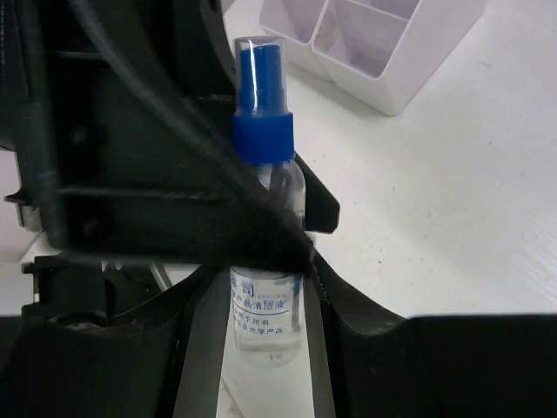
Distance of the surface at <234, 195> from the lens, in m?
Along the camera's viewing axis, the surface at <234, 195> is 0.112 metres out.
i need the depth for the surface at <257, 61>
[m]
The depth at the surface at <257, 61> is 0.108 metres.
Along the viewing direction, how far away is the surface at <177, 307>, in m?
The picture puts the surface at <177, 307> at a depth of 0.083 metres.
